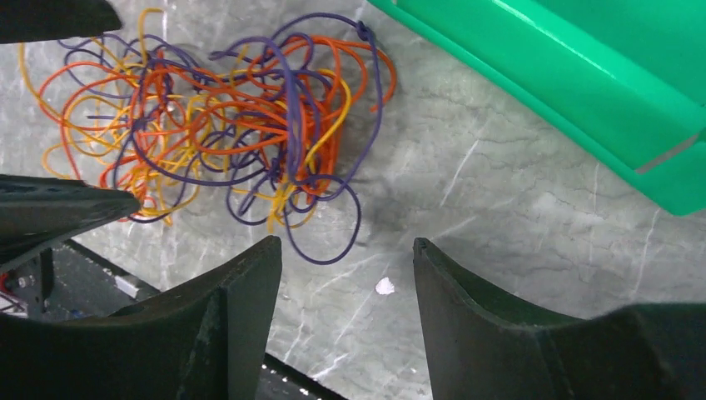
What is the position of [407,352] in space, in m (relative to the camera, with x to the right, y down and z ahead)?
(0.023, 0.074, 0.175)

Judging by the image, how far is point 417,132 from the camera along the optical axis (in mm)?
156

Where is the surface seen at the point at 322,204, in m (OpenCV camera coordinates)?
(-0.019, 0.003, 0.185)

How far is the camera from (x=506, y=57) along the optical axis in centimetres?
10.2

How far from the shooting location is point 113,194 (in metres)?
0.116

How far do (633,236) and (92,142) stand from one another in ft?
1.133

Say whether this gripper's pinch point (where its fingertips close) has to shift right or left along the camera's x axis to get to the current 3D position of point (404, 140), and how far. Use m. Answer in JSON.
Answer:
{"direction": "right", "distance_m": 0.025}

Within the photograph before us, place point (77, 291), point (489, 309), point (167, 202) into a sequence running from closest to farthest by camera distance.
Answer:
1. point (489, 309)
2. point (167, 202)
3. point (77, 291)

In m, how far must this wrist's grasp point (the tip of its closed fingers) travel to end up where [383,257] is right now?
0.031

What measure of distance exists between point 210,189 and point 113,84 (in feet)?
0.379

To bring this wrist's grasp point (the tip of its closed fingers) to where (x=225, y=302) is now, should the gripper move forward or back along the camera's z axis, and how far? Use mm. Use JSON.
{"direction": "back", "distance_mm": 63}

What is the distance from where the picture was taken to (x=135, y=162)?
0.834 feet

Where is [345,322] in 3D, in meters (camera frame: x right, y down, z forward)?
(-0.008, 0.065, 0.190)

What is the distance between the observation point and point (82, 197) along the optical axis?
108mm

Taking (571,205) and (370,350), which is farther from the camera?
(370,350)

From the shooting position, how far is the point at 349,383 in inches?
7.66

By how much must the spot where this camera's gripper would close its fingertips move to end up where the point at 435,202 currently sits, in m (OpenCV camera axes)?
(0.039, -0.017, 0.008)

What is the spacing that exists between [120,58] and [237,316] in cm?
23.7

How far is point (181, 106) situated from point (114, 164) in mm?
76

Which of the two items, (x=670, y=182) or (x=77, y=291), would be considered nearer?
(x=670, y=182)

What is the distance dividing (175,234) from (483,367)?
236 millimetres

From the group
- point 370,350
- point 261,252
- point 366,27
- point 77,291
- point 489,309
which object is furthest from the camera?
point 77,291

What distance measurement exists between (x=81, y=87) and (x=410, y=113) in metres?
0.268

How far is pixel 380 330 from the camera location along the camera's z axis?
180 mm

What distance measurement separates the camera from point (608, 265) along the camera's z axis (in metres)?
0.130

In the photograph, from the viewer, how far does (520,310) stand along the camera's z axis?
0.074m

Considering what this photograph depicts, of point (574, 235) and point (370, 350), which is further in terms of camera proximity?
point (370, 350)
